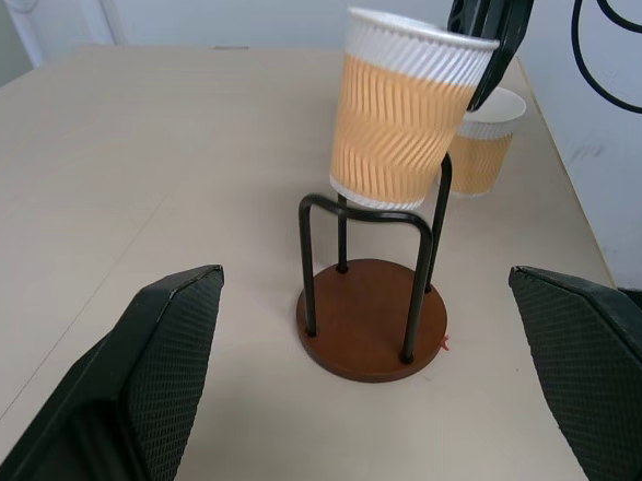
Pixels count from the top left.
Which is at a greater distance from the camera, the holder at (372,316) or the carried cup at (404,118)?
The holder
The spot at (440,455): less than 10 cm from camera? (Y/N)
N
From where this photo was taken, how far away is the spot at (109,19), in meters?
0.932 m
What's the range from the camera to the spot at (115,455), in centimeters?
6.0 cm
